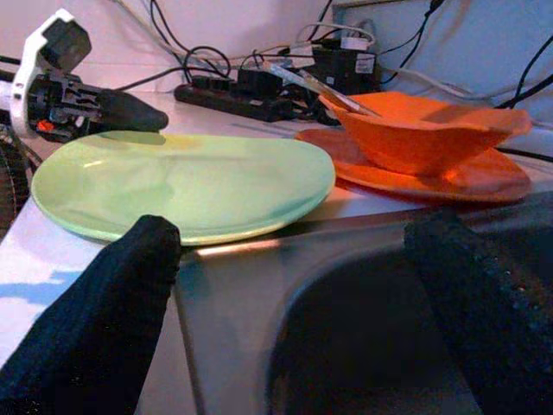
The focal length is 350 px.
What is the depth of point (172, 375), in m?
0.123
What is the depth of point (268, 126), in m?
0.527
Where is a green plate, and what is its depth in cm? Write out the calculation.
Location: (225, 189)
Opposite edges: (32, 182), (325, 196)
Span in the image = sqrt((325 - 32)^2 + (196 - 182)^2) = 293 px
Real span ≈ 19.9 cm
Depth = focal length * real span / span in the image = 350 * 19.9 / 293 = 23.8 cm
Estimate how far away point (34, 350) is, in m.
0.055
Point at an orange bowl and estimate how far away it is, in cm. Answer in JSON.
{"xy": [421, 136], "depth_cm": 28.7}
